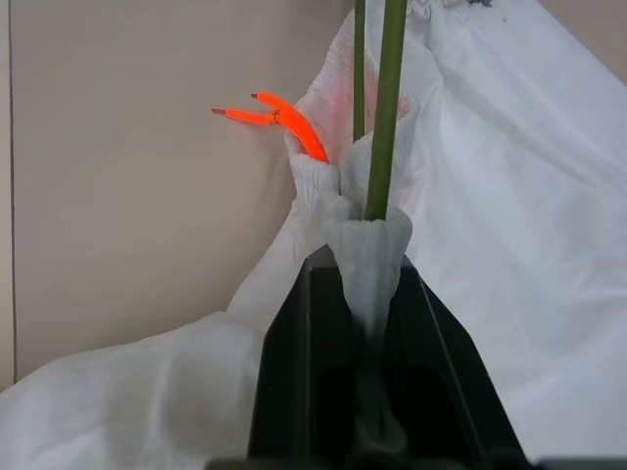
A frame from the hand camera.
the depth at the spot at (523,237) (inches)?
7.3 in
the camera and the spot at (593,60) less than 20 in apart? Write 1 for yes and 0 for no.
1
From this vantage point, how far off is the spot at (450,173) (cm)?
18.5 cm
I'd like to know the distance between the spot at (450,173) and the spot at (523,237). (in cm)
4.8 cm
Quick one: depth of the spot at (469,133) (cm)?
18.9 cm
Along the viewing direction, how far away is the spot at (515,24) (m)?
0.207 m
